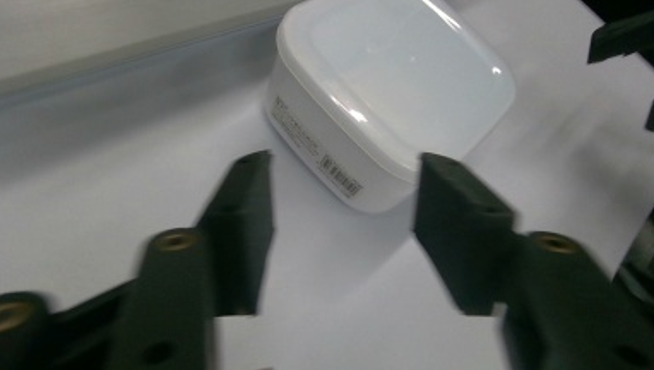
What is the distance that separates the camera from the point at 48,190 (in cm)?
16.7

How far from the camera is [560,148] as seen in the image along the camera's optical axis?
321 mm

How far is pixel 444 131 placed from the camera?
0.18m

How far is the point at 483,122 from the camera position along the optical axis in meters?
0.20

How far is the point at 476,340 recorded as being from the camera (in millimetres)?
210

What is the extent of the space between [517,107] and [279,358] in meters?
0.29

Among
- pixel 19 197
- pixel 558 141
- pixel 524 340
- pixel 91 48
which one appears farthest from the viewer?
pixel 558 141

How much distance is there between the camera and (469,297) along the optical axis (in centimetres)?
8.3

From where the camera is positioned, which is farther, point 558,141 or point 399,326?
point 558,141

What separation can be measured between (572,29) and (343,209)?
1.291 feet

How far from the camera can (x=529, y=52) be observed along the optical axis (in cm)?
37.6

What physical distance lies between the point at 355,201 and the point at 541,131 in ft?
0.71

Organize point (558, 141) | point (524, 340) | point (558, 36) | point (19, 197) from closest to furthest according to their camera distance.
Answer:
1. point (524, 340)
2. point (19, 197)
3. point (558, 141)
4. point (558, 36)

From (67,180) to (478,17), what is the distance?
0.37 meters

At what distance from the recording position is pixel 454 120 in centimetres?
18.8

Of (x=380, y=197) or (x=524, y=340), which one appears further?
(x=380, y=197)

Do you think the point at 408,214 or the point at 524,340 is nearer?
the point at 524,340

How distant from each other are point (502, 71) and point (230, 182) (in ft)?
0.63

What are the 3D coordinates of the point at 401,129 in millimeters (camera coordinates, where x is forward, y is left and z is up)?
(174, -34, 26)

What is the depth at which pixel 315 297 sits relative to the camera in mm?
189

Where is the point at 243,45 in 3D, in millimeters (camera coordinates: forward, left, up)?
(248, 56, 93)

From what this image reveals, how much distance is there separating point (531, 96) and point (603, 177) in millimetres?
93

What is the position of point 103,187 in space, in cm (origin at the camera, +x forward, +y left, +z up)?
(17.6, 10.8, -0.1)
